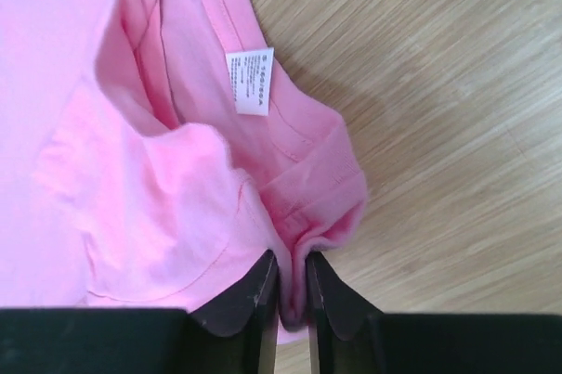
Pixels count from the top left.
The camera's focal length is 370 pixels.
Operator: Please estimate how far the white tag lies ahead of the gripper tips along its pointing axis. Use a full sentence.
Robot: Along the tool axis, the white tag sits beyond the tool tip by 96 mm.
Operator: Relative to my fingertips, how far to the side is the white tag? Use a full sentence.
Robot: The left/right displacement of the white tag relative to the tool tip is 23 mm left.
